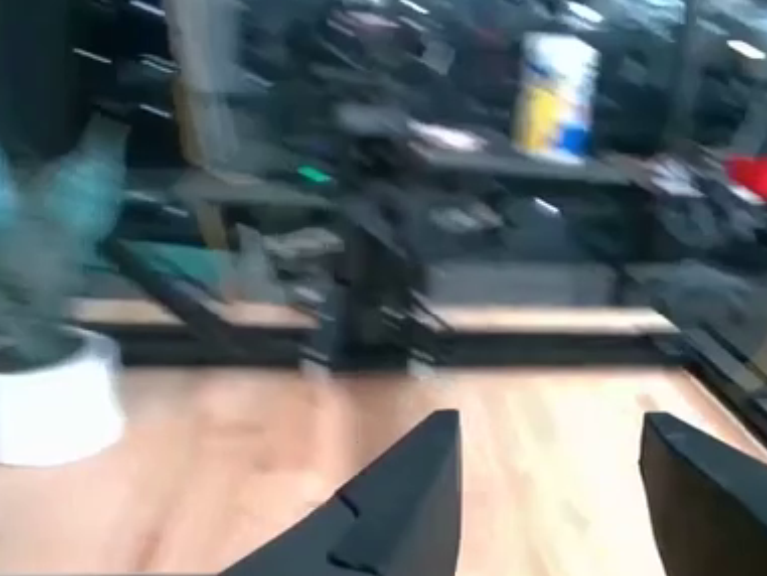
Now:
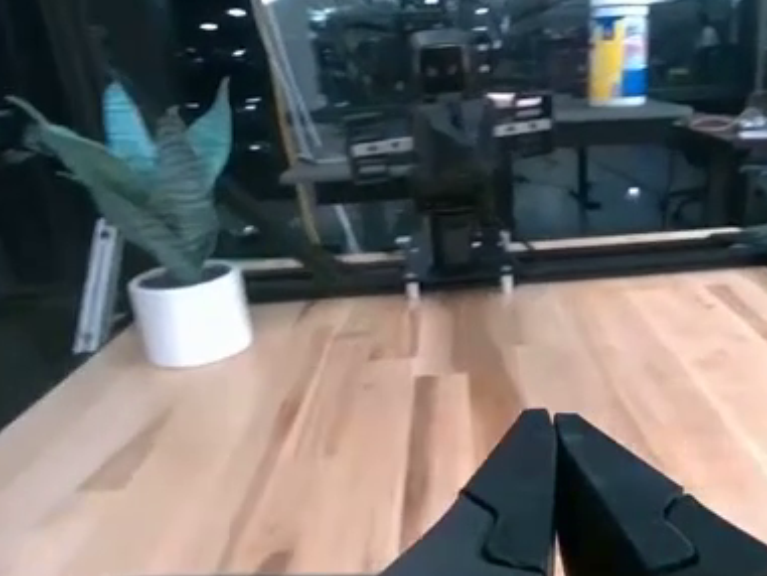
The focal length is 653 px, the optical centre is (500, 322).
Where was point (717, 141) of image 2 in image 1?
[638, 188]
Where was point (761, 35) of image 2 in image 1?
[686, 78]
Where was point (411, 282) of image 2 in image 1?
[311, 360]
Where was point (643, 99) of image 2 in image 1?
[576, 159]
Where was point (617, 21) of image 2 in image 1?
[552, 74]
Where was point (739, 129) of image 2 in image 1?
[657, 176]
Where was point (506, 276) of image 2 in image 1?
[422, 364]
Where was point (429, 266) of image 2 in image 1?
[338, 346]
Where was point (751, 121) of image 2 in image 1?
[669, 170]
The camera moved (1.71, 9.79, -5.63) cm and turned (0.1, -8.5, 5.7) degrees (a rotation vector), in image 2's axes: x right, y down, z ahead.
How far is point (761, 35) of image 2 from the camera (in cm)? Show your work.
Match in image 1: (686, 78)
Lens distortion: small
With the camera's turn undone = (686, 78) rotated by (-0.1, 8.5, -5.7) degrees = (769, 43)
Disparity in x = 769 − 761 = 8 px, too small to triangulate
Depth by eye ≈ 335.7 cm
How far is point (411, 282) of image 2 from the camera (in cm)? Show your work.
Match in image 1: (311, 360)
Lens distortion: small
With the camera's turn undone = (311, 360) rotated by (-0.1, 8.5, -5.7) degrees = (417, 373)
Disparity in y = 373 − 282 = 91 px
Pixels from centre = 373 − 322 = 51 px
Depth = (focal length × move down − pixels from centre × move ahead) ÷ disparity = (653 × 9.79 − 51 × (-5.63)) ÷ 91 = (6392.87 − (-287.13)) ÷ 91 = 6680 ÷ 91 = 73.4 cm
